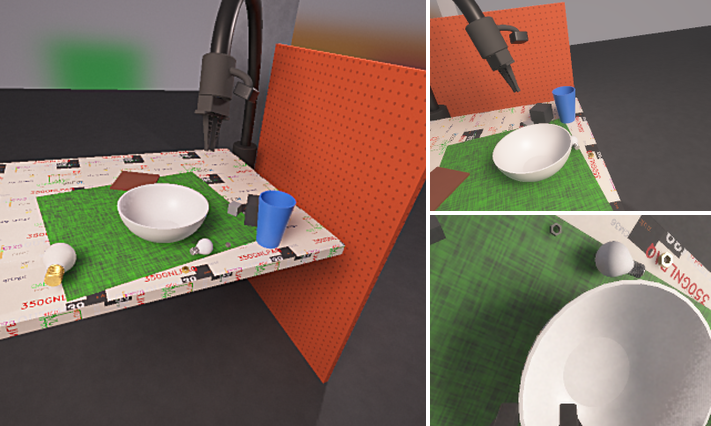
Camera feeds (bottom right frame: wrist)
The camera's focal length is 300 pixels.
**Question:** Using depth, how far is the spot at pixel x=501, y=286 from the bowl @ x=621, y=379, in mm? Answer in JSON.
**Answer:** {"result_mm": 156}

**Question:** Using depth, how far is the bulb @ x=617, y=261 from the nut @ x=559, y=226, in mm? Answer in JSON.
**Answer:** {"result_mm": 61}

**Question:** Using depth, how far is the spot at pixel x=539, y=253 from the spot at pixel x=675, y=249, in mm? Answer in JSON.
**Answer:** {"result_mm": 147}

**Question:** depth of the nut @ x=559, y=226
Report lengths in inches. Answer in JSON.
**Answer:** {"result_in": 11}

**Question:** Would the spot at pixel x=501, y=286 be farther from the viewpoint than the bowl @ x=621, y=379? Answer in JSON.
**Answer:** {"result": false}

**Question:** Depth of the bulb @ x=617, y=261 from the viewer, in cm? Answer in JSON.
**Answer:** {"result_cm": 27}

